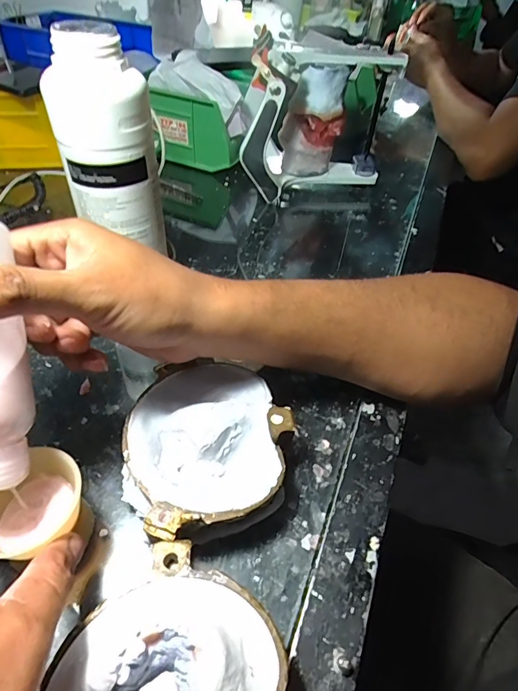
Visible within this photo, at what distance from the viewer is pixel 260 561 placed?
0.23 m

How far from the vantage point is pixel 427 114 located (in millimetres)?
819

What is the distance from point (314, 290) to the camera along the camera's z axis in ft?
0.83

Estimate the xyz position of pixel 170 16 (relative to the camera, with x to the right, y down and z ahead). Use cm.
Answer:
(-13.1, -49.0, 61.1)

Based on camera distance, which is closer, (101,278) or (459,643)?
(101,278)

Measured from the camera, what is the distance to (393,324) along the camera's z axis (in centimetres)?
26.4

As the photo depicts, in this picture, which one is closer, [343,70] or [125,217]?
[125,217]

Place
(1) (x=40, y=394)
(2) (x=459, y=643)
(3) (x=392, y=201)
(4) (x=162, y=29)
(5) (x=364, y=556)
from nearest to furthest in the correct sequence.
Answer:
(5) (x=364, y=556), (1) (x=40, y=394), (2) (x=459, y=643), (3) (x=392, y=201), (4) (x=162, y=29)

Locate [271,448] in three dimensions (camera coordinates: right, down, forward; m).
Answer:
(0.007, 0.060, 0.241)

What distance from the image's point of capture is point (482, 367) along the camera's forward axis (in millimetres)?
280

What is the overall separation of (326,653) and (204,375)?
0.17 meters

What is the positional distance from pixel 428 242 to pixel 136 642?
0.46 meters

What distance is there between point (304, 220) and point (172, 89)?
238mm

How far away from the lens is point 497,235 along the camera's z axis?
825mm

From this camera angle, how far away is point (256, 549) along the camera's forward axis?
0.752 ft

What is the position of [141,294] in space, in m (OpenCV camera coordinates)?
(-0.059, -0.025, 0.205)

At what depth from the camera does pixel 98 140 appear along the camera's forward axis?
0.901 feet

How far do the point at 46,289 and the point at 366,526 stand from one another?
214 mm

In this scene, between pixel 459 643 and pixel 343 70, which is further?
pixel 343 70

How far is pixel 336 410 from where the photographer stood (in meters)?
0.30

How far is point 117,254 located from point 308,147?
0.36 metres

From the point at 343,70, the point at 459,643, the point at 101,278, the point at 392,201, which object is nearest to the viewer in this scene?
the point at 101,278

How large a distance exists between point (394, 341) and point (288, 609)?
0.16 m
